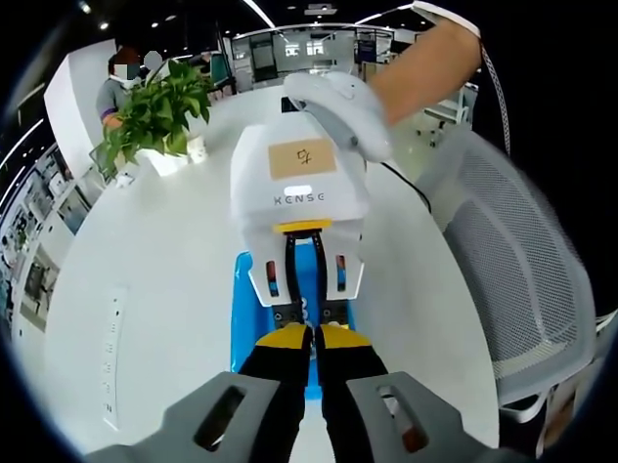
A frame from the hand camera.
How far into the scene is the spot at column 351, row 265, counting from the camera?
15 cm
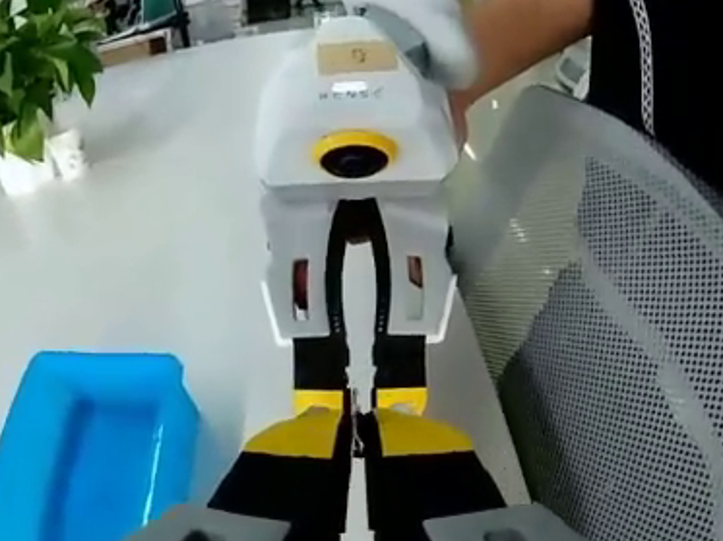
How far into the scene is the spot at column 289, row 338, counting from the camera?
17 cm
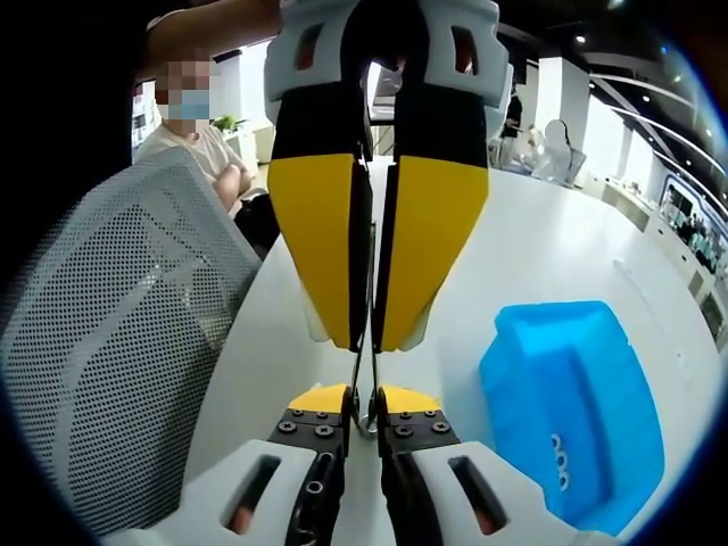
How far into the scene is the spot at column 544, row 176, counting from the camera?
150 cm
